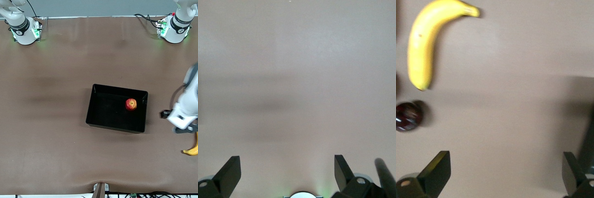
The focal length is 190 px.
How do I get my jaws over to the banana at (x=425, y=38)? Need all three directions.
A. 155 mm to the right, 137 mm down, 183 mm forward
B. 155 mm to the left, 137 mm down, 183 mm forward
C. 155 mm to the left, 137 mm up, 183 mm forward
D. 155 mm to the right, 137 mm up, 183 mm forward
-> C
